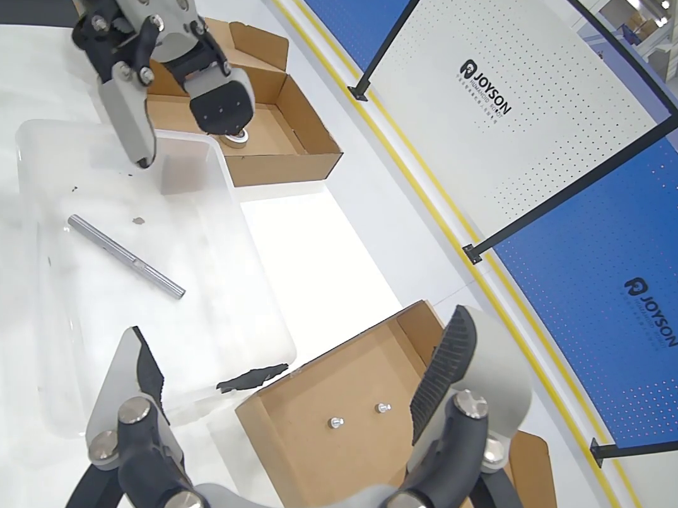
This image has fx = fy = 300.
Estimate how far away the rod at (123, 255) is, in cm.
33.2
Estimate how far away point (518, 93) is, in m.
1.43
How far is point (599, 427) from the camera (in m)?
1.56
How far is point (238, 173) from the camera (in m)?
0.47
